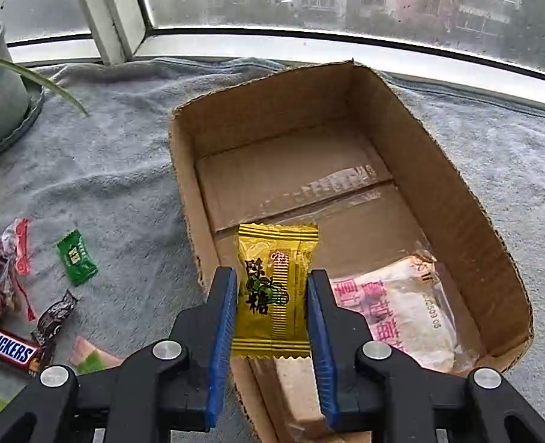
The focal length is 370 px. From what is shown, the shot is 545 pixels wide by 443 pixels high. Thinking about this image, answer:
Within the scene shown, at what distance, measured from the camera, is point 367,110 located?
30.0 centimetres

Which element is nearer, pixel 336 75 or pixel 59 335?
pixel 59 335

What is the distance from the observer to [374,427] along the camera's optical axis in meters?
0.07

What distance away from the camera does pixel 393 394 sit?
0.214ft

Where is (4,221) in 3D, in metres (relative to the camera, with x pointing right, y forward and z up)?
(-0.265, 0.297, -0.007)

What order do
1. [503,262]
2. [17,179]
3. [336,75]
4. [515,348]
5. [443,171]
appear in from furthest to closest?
[17,179], [336,75], [443,171], [503,262], [515,348]

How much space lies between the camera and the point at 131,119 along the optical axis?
0.35 metres

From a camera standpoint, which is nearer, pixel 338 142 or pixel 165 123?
pixel 338 142

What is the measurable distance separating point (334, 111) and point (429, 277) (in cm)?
18.1

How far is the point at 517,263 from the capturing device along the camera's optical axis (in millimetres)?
250

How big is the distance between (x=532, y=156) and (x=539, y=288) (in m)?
0.14

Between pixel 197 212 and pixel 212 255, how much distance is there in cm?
3.2

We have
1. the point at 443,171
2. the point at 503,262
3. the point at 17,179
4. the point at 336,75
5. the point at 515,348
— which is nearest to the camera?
the point at 515,348

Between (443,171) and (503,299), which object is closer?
(503,299)

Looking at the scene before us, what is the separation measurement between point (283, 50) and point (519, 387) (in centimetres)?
38.8

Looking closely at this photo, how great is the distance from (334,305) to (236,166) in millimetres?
224

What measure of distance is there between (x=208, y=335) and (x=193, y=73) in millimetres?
362

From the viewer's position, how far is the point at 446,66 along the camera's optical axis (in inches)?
13.65

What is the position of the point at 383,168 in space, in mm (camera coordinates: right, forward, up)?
(93, 297, 43)

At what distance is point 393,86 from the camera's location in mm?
350

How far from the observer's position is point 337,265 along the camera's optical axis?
26.0 cm

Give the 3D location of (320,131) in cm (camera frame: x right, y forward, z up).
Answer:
(4.3, 32.2, 8.0)

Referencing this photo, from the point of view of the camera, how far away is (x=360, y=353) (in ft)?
0.26
